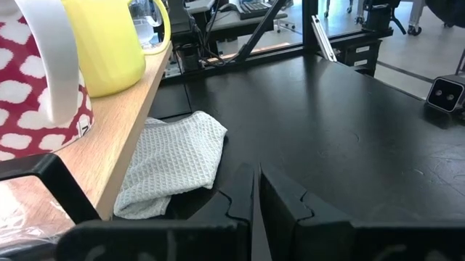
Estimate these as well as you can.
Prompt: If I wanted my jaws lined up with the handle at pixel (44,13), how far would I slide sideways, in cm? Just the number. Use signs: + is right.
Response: -9.1

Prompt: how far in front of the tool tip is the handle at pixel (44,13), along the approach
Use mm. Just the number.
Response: 13

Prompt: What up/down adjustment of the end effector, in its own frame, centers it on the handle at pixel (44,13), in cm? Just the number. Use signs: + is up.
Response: 6.9

